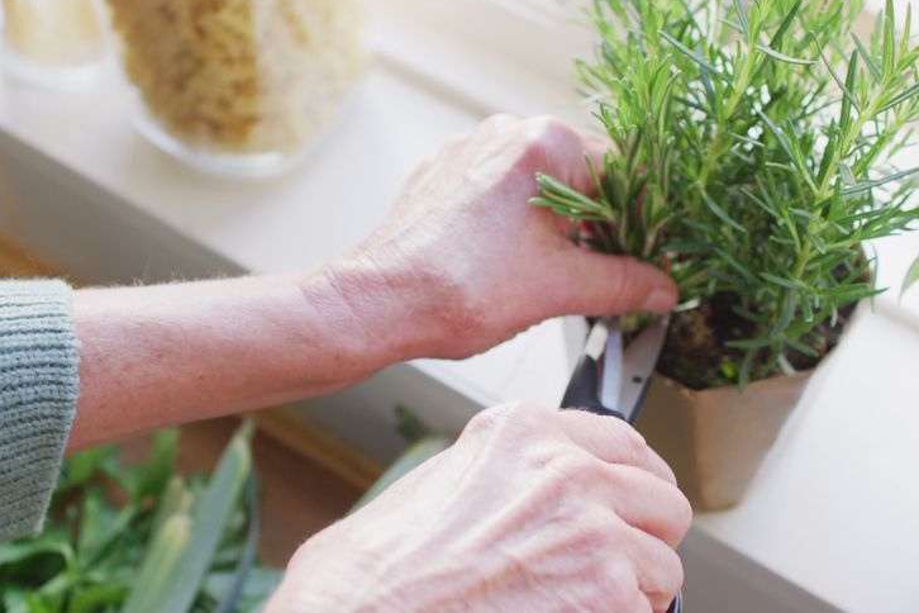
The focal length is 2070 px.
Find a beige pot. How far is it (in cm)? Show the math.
Position in the image: (717, 433)
Opposite edges: (661, 455), (813, 375)
Size in pixels = √((813 − 661)² + (455 − 375)²) = 172 px
Physical size ≈ 7.5 cm
Depth = focal length × physical size / size in pixels = 2070 × 7.5 / 172 = 90.3 cm
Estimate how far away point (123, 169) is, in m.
1.15
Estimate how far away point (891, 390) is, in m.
1.03
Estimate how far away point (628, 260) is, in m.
0.89
